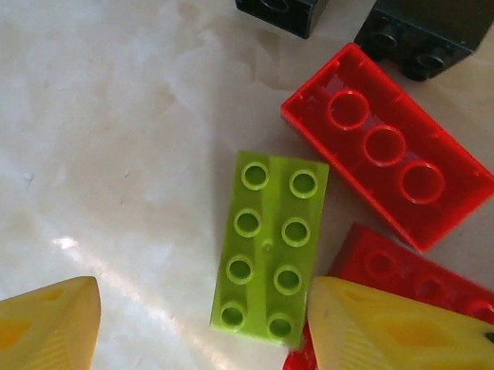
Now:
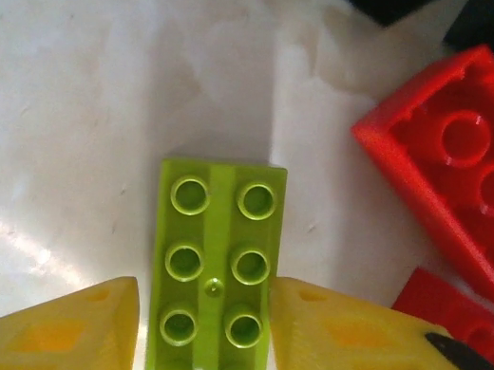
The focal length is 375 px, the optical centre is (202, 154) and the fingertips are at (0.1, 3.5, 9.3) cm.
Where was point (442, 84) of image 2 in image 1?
[322, 72]
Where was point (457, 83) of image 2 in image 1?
[336, 70]
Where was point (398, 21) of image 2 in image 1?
[313, 33]
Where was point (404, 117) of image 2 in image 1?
[296, 97]
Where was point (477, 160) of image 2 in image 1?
[359, 125]
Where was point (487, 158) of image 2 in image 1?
[368, 123]
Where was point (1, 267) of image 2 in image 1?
[51, 231]
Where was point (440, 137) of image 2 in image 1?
[328, 110]
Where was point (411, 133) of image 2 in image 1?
[307, 109]
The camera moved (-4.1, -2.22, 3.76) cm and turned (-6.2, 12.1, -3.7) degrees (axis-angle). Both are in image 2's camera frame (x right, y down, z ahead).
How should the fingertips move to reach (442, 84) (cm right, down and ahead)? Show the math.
Match in image 1: (322, 72)
Lens distortion: small
Without the rotation = (322, 72) rotated by (6.2, -12.1, 3.7) degrees = (247, 38)
Shift in x = 247 - 442 = -195 px
Pixels from centre = 247 - 202 = 45 px
Depth = (focal length * move right - pixels from centre * move ahead) / shift = (375 * (-4.1) - 45 * 3.76) / (-195) = (-1537.5 - 169.2) / (-195) = -1706.7 / (-195) = 8.8 cm
Right of the camera = (x - centre x) * depth / focal length = (442 - 202) * 8.8 / 375 = 5.6 cm
Down from the camera = (y - centre y) * depth / focal length = (84 - 154) * 8.8 / 375 = -1.6 cm
Offset = (right, down, depth) - fingertips = (5.6, -1.6, 8.8) - (0.1, 3.5, 9.3) = (5.5, -5.1, -0.5) cm
Between the fingers? no
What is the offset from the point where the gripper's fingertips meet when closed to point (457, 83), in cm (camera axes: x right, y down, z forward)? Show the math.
Match in image 1: (336, 70)
Lens distortion: small
Without the rotation = (336, 70) rotated by (6.2, -12.1, 3.7) degrees = (260, 38)
Shift in x = 260 - 457 = -197 px
Pixels from centre = 260 - 202 = 58 px
Depth = (focal length * move right - pixels from centre * move ahead) / shift = (375 * (-4.1) - 58 * 3.76) / (-197) = (-1537.5 - 218.08) / (-197) = -1755.58 / (-197) = 8.9 cm
Right of the camera = (x - centre x) * depth / focal length = (457 - 202) * 8.9 / 375 = 6.1 cm
Down from the camera = (y - centre y) * depth / focal length = (83 - 154) * 8.9 / 375 = -1.7 cm
Offset = (right, down, depth) - fingertips = (6.1, -1.7, 8.9) - (0.1, 3.5, 9.3) = (6.0, -5.2, -0.4) cm
Between the fingers? no
